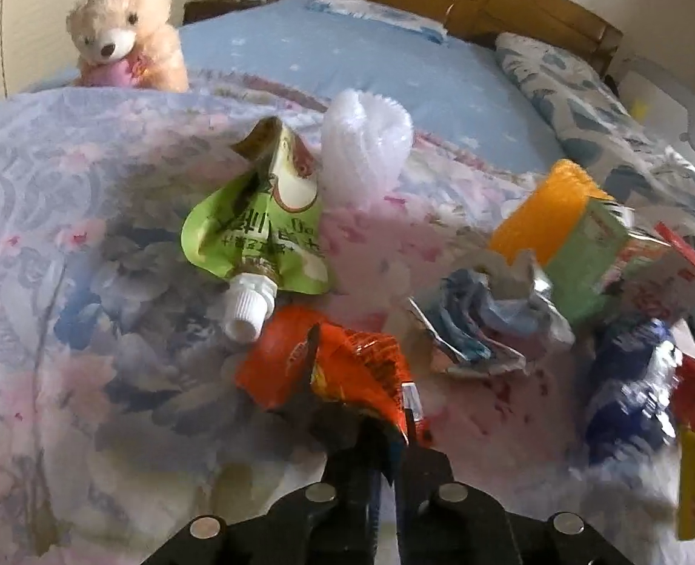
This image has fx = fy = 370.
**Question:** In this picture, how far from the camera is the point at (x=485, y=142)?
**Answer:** approx. 24.1 inches

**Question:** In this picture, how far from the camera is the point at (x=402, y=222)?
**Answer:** approx. 9.1 inches

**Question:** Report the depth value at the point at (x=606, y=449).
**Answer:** approx. 4.6 inches

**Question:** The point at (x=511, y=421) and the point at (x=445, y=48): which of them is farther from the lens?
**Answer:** the point at (x=445, y=48)

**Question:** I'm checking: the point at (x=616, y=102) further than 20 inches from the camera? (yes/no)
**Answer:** yes

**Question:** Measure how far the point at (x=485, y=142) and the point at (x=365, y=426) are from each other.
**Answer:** approx. 25.2 inches

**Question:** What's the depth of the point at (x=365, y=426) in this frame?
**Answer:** approx. 4.0 inches

